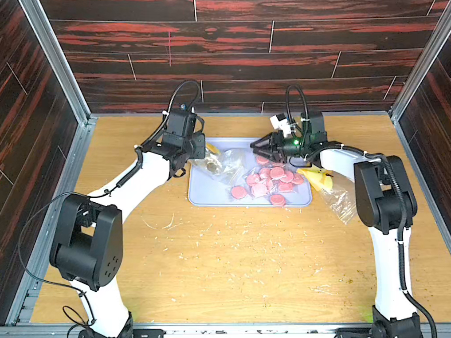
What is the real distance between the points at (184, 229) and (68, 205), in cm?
48.9
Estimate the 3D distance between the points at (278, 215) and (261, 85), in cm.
45.5
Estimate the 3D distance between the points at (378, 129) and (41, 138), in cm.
112.8
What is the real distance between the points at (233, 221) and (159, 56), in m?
0.565
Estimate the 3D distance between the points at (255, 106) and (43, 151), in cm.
72.6
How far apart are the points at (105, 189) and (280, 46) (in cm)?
72.3
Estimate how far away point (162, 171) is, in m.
0.635
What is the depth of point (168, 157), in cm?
64.6
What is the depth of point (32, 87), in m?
0.938
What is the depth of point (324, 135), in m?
0.891
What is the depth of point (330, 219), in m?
0.955
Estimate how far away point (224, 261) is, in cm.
88.1
